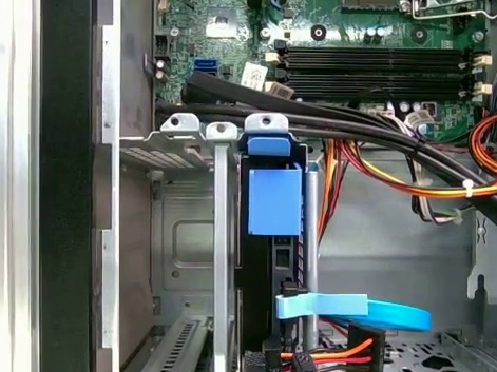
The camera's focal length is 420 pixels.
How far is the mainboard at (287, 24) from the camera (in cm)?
30.0
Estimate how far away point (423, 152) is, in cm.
24.3
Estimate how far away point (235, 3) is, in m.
0.304
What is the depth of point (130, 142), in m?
0.170
